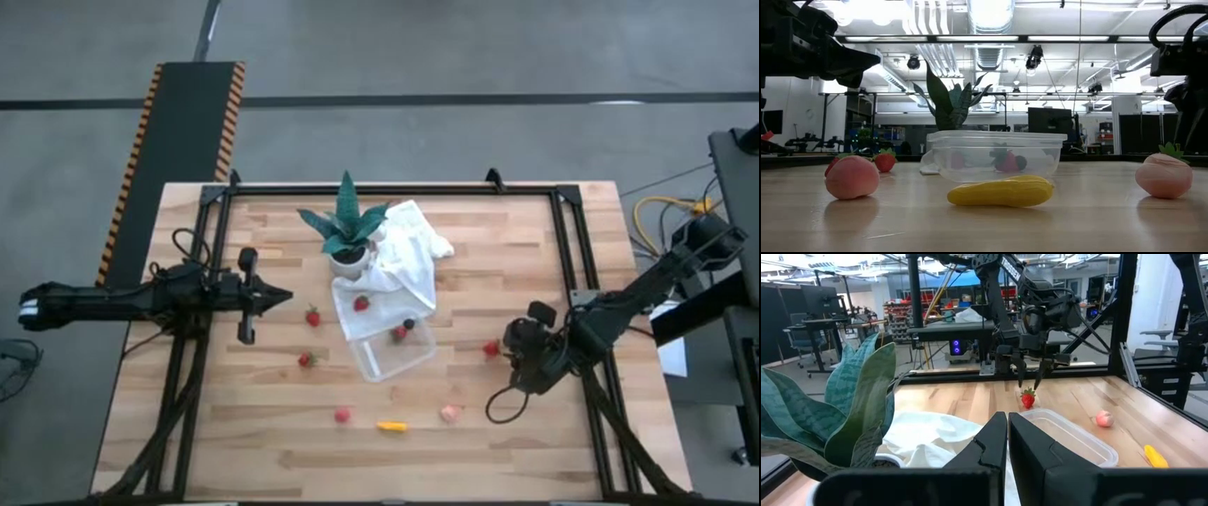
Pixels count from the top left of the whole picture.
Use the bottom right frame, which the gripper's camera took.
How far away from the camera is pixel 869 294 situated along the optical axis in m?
4.377

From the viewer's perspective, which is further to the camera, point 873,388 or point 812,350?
point 812,350

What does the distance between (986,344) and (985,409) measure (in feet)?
1.700

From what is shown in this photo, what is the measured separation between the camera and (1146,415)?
0.489 metres

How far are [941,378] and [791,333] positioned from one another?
413.6 cm

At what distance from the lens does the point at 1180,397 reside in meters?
0.776

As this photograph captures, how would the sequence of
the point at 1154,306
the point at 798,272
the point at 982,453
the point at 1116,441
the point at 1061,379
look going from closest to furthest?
the point at 982,453, the point at 1116,441, the point at 1061,379, the point at 1154,306, the point at 798,272

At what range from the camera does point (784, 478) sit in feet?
1.183

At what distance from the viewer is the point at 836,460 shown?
8.26 inches

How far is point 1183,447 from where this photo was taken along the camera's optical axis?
0.386 meters

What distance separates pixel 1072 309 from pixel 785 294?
188.76 inches

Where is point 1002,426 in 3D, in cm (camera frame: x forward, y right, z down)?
(8.6, 0.6, 1.7)

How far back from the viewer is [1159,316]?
323.1cm

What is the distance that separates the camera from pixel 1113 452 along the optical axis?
12.19 inches

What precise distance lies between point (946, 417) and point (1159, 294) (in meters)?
3.911

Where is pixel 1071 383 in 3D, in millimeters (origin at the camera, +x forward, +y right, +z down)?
(680, 256, 3)

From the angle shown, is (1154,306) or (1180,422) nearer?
(1180,422)
